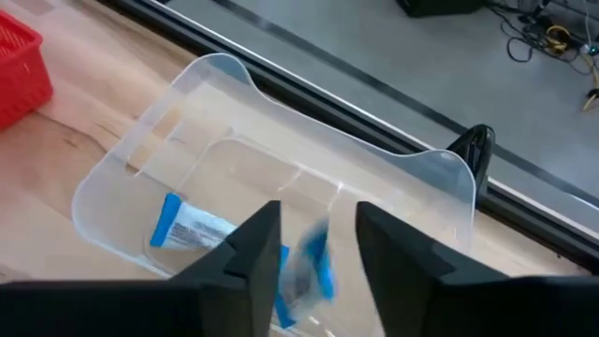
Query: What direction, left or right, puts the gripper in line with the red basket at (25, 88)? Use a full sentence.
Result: With the gripper as reference, the red basket sits to the left.
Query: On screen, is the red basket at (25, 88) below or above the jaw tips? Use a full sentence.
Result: In the photo, the red basket at (25, 88) is above the jaw tips.
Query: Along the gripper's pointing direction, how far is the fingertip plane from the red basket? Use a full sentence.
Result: Projected onto the approach axis, the distance from the fingertips to the red basket comes to 13.4 centimeters.
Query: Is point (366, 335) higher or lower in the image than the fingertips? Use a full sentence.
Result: In the image, point (366, 335) appears lower than the fingertips.
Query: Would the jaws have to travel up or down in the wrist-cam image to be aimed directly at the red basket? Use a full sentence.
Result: For the fingers to point right at the red basket, the wrist-cam view says move up.
